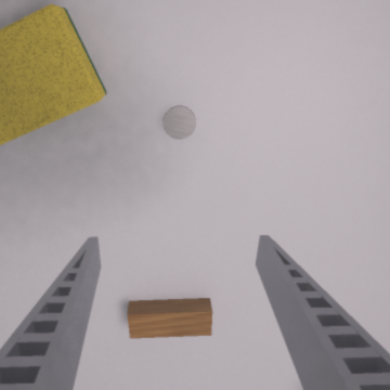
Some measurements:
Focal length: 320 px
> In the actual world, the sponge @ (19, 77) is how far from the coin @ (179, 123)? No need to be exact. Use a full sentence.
The segment joining the sponge @ (19, 77) and the coin @ (179, 123) has a length of 108 mm.
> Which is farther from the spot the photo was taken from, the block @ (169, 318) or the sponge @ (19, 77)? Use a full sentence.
As for the block @ (169, 318) and the sponge @ (19, 77), the farther away is the block.
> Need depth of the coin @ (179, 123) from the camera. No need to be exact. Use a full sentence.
By my estimate, the coin @ (179, 123) is 234 mm from the camera.
